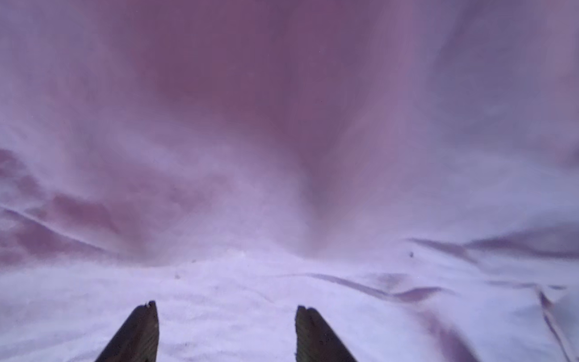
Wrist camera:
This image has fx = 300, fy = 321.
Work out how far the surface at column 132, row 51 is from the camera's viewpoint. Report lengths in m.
0.069 m
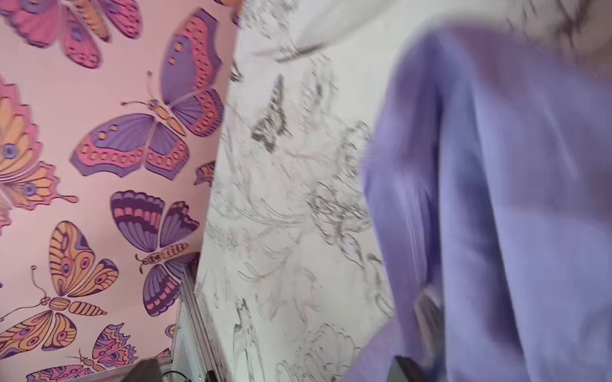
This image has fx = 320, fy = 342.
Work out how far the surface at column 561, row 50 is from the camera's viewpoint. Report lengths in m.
0.155 m
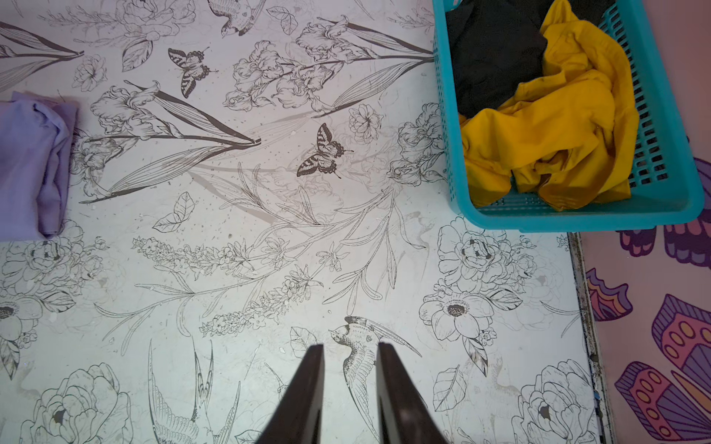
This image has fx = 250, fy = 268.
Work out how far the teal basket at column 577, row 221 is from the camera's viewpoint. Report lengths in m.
0.258 m
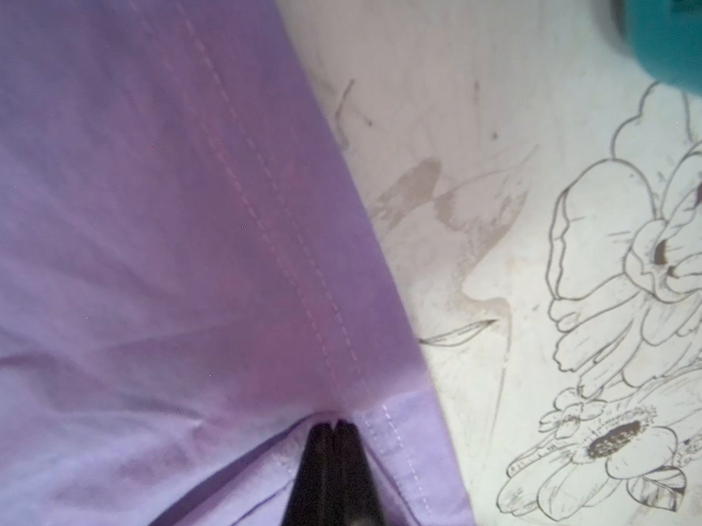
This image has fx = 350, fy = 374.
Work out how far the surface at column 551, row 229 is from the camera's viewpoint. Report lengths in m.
0.094 m
